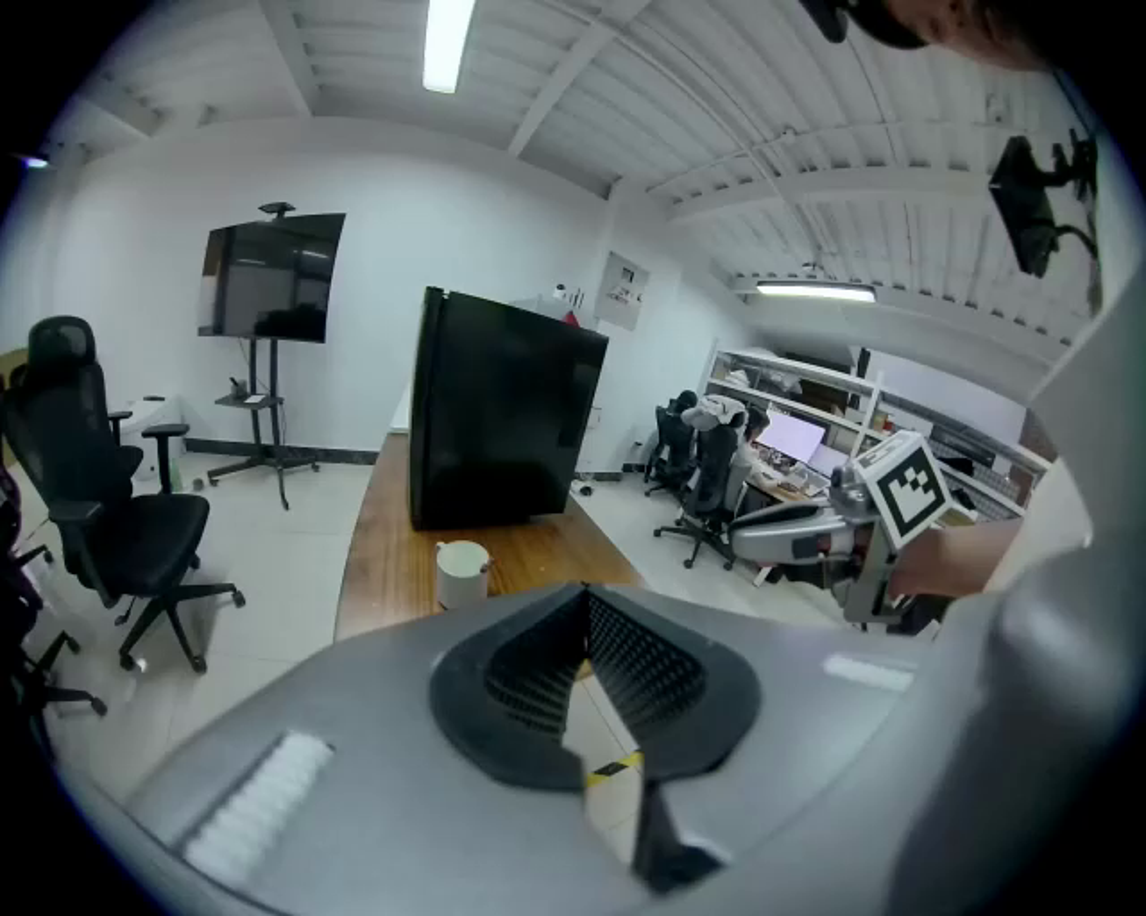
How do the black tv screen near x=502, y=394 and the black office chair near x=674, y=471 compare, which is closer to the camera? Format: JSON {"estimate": "black tv screen"}
